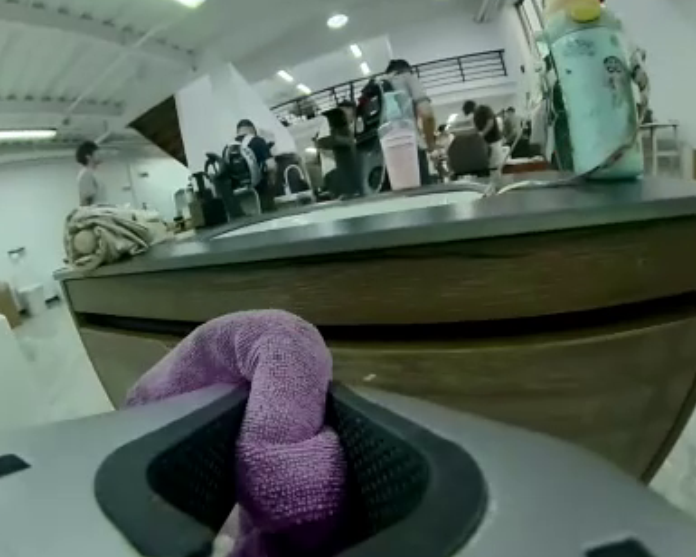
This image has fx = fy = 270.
Prompt: For this image, determine the depth of the surface at column 344, row 362. I need it in mm. Return JSON.
Response: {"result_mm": 211}

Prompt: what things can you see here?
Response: purple cloth, wooden counter, teal bottle, clear cup, crumpled beige cloth, people, railing, ceiling lights

Prompt: Between the point seen at column 472, row 315 and the purple cloth seen at column 264, row 427, what's the distance (mm)? Return JSON.
Response: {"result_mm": 139}

Prompt: How far do you reckon the surface at column 235, row 344 is from the surface at column 440, row 290 (mm)? Return JSON.
Response: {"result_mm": 124}

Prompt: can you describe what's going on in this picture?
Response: a purple cloth is held up close in front of a wooden counter with a dark top, with several people around a bright room behind it.

